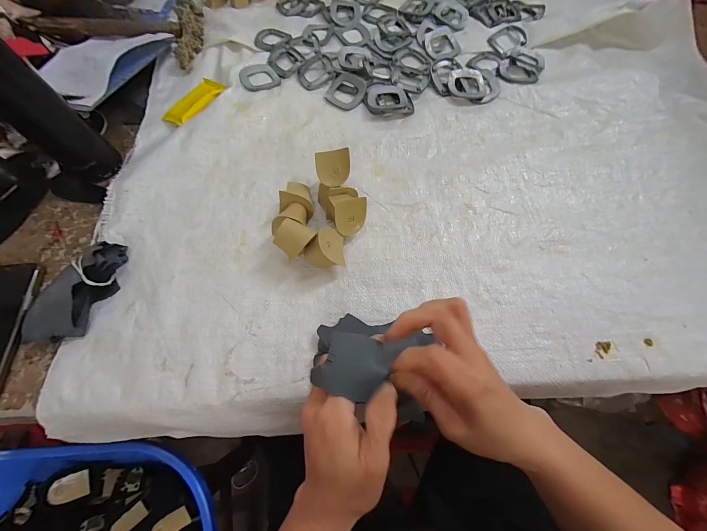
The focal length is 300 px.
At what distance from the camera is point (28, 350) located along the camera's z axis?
34.0 centimetres

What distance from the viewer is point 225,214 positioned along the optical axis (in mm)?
408

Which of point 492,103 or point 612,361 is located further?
point 492,103

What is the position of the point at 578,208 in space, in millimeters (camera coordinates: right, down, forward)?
(303, -78, 401)

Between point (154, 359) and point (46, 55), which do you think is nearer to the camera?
point (154, 359)

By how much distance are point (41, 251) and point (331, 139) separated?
419mm

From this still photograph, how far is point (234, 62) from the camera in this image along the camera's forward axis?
1.691 feet

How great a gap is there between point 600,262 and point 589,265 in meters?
0.016

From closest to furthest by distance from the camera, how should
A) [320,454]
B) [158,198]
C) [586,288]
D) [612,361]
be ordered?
[320,454]
[612,361]
[586,288]
[158,198]

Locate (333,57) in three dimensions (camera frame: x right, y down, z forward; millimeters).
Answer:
(-35, -362, 517)

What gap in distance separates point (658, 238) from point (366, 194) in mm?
376

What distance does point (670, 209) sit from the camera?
39.6cm

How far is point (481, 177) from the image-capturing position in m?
0.422

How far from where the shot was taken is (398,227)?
395 mm

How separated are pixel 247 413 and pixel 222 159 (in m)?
0.350

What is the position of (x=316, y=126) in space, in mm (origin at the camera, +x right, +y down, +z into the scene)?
(-58, -218, 466)

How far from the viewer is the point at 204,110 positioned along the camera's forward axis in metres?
0.463

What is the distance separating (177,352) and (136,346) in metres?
0.046

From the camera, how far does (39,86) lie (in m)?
0.346

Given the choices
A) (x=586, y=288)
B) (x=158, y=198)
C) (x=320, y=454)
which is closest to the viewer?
(x=320, y=454)

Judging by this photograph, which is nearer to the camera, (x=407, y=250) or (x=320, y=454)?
(x=320, y=454)

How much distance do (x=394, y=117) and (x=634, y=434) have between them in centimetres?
115.7

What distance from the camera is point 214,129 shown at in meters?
0.450
